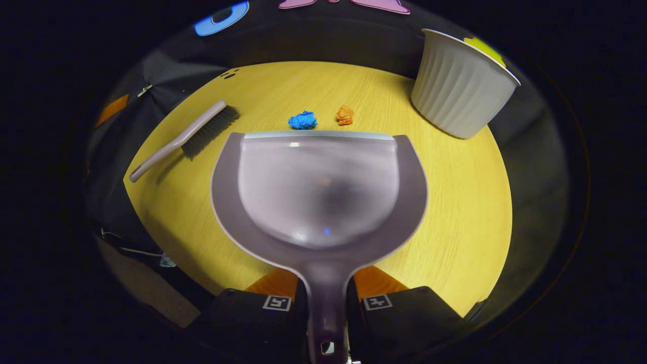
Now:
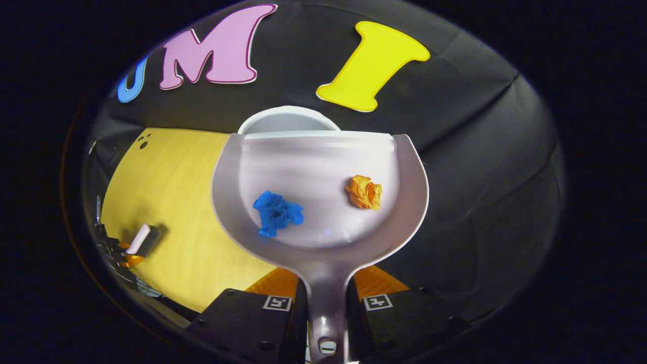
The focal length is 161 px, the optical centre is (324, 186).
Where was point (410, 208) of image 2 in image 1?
moved
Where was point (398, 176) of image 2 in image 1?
moved
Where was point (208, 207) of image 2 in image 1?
hidden
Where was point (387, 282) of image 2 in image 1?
on the gripper
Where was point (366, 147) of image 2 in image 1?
moved
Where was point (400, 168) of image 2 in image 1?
moved
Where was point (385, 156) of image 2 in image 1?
moved
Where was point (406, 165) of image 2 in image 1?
moved
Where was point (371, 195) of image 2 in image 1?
moved
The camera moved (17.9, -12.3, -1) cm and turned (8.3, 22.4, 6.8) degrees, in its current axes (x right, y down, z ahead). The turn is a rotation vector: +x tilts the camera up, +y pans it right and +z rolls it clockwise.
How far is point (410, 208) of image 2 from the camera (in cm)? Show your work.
Match in image 1: it moved, so can't triangulate
Depth by eye ≈ 14.5 cm
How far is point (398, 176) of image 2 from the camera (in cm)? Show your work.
Match in image 1: it moved, so can't triangulate
Depth by eye ≈ 17.6 cm
